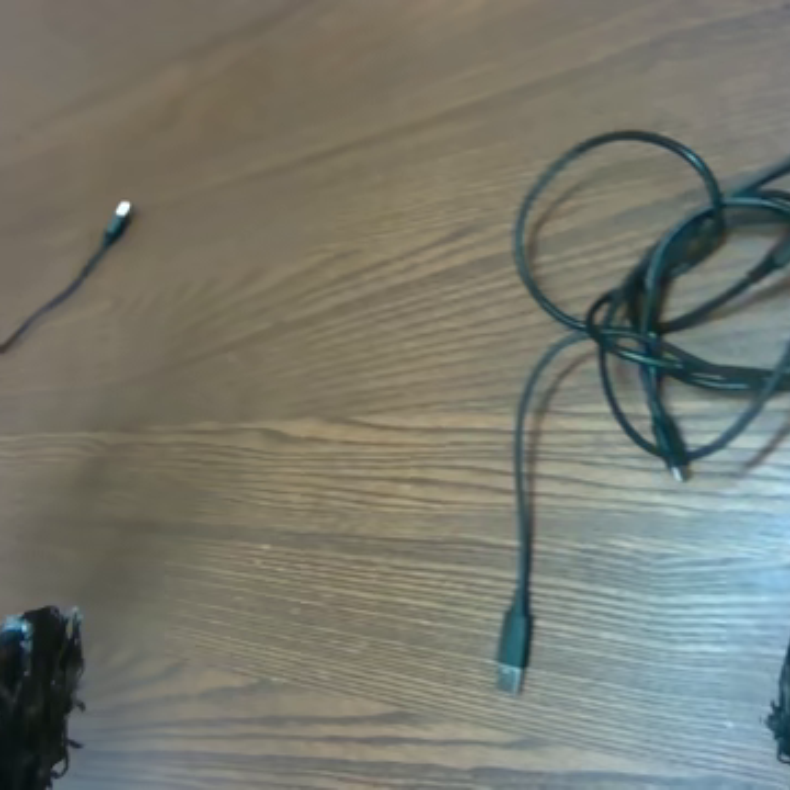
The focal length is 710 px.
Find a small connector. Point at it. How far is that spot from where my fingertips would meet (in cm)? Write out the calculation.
Where the fingertips would meet: pixel (438, 652), depth ≈ 9.5 cm
Small connector: pixel (516, 633), depth ≈ 35.4 cm
Ahead = object depth - fingertip depth = 35.4 - 9.5 = 25.9 cm
Right of the fingertips ≈ 3.8 cm
Down from the fingertips ≈ 8.5 cm
Total distance = √(ahead² + right² + down²) = √(25.9² + 3.8² + 8.5²) = 27.5 cm
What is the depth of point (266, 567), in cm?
45.6
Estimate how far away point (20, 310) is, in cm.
72.1
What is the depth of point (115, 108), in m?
0.73
